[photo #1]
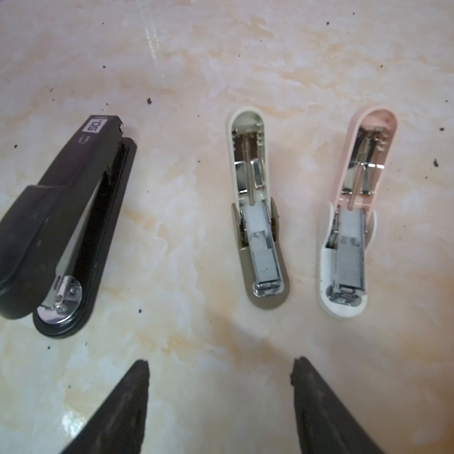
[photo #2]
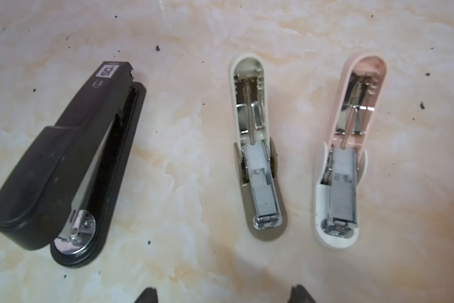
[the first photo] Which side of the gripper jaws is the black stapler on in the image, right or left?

left

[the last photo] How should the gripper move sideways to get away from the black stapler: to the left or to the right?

right

